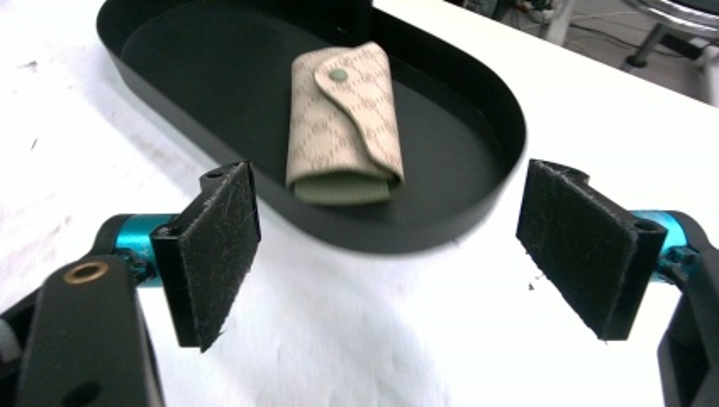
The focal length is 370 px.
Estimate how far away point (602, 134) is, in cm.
24.7
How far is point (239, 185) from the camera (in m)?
0.097
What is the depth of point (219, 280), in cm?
8.4
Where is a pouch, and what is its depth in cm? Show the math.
Pixel: (343, 128)
Edges: (290, 123), (397, 123)
Size in pixels = 397 - 290 = 107 px
True size ≈ 5.9 cm
Depth = focal length * true size / size in pixels = 370 * 5.9 / 107 = 20.4 cm
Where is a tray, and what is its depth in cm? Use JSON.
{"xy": [475, 119], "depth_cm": 24.0}
